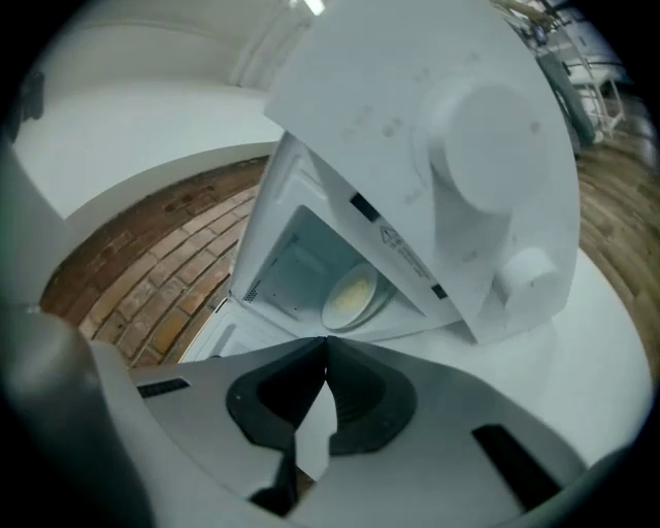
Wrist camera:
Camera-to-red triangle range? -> Not in the image
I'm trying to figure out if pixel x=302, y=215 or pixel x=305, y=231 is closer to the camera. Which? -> Pixel x=302, y=215
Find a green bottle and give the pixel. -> Not in view
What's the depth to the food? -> About 29.6 cm
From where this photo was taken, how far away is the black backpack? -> No black backpack in this image
